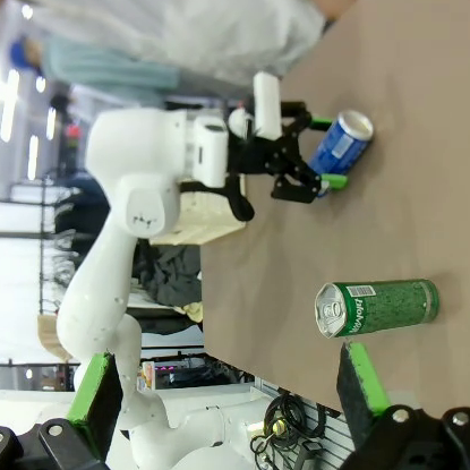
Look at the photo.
1. Relative to where the blue can seen at [348, 136] is in the frame, is the green can seen at [348, 308] up or down?
down
2. Taking the green can seen at [348, 308] as the reference point, is the crate seen at [207, 220] to the right or to the left in the picture?
left
3. Considering only the image's vertical axis, to reach the blue can seen at [348, 136], which way does the crate seen at [207, 220] need to move?
up
4. Is the blue can seen at [348, 136] narrow enough for a 30 millimetres grip? Answer yes or no.
No
5. From the camera's view, to reach the crate seen at [207, 220], which way must the blue can seen at [348, 136] travel horizontally?
left
